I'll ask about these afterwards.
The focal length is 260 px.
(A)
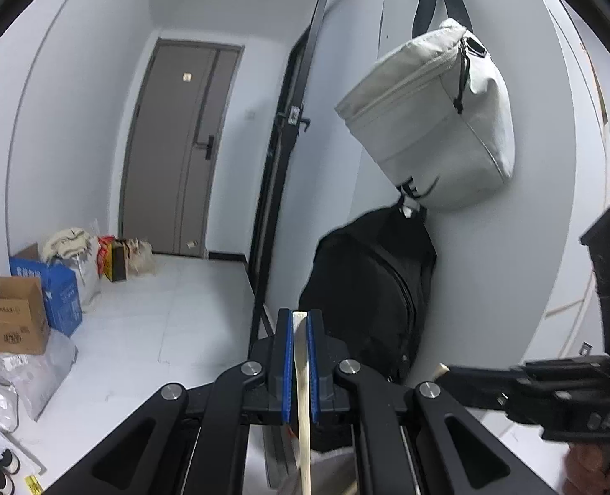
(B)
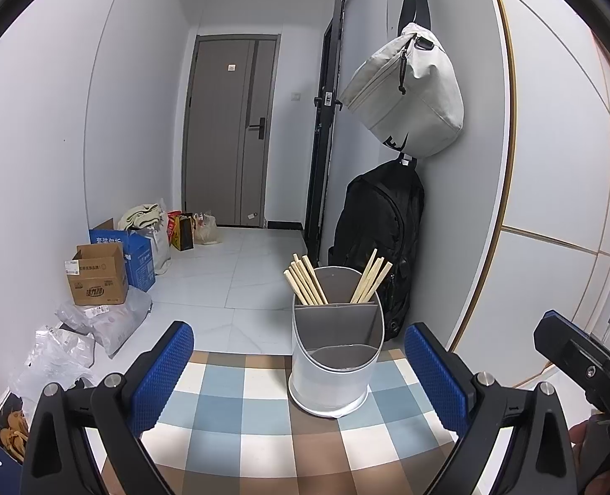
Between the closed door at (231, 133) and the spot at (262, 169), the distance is 1.6 feet.
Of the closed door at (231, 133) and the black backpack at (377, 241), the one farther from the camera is the closed door.
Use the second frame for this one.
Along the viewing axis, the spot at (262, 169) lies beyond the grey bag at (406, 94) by 6.7 feet.
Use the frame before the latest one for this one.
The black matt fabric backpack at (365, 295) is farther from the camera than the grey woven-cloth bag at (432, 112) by 0.4 feet.
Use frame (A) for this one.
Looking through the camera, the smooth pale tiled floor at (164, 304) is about 4.3 feet away.
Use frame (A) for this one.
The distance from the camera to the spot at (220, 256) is 7.6 feet.
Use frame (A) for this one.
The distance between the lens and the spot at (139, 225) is 6.5 feet.
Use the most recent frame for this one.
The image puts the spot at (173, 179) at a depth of 7.4 feet.
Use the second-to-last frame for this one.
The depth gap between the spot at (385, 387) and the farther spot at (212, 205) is 6.9 feet.
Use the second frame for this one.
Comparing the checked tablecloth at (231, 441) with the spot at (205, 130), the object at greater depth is the spot at (205, 130).
